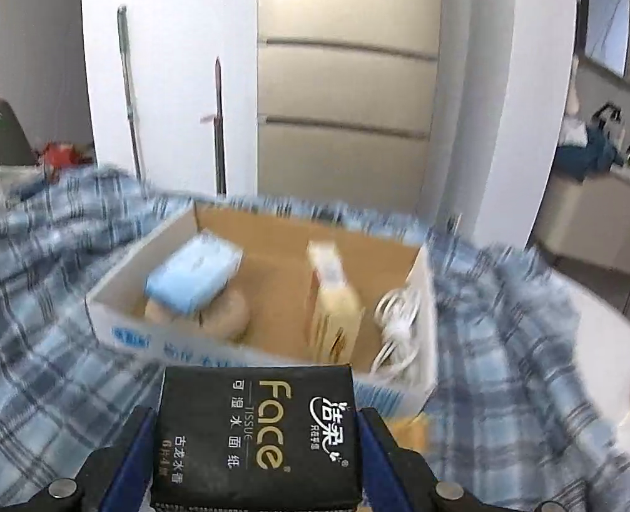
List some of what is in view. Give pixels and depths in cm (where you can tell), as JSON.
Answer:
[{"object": "coiled white cable", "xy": [400, 328]}, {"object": "upright yellow carton", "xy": [335, 303], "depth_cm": 24.0}, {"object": "blue-and-white plaid cloth", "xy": [3, 347], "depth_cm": 21.8}, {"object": "light-blue tissue pack", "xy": [194, 272], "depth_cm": 27.5}, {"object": "open cardboard box", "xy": [141, 328], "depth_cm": 23.1}, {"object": "bare white tabletop", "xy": [629, 347]}]

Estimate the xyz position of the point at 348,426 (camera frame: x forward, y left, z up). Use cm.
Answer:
(10.2, -1.1, -4.8)

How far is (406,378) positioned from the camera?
24.1 cm

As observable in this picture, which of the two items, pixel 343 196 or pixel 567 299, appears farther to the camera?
pixel 343 196

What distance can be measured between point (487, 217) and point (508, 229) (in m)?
0.10

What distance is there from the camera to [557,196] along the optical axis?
1.24 metres

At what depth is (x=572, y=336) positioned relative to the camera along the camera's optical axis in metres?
0.31

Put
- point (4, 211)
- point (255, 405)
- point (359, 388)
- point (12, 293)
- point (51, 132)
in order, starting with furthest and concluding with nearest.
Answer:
1. point (51, 132)
2. point (4, 211)
3. point (12, 293)
4. point (359, 388)
5. point (255, 405)

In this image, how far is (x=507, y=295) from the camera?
317 mm

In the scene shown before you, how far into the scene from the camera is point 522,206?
1250 mm

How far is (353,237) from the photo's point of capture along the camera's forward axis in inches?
14.62

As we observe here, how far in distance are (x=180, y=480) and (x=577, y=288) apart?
0.52m

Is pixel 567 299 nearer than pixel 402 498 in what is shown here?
No

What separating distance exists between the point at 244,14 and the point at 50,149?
203.9cm

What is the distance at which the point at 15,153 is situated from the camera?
32.44 inches

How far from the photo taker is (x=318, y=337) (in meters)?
0.25

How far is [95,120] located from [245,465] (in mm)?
1968

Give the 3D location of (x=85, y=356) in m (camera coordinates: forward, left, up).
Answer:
(0.241, 0.169, -0.071)
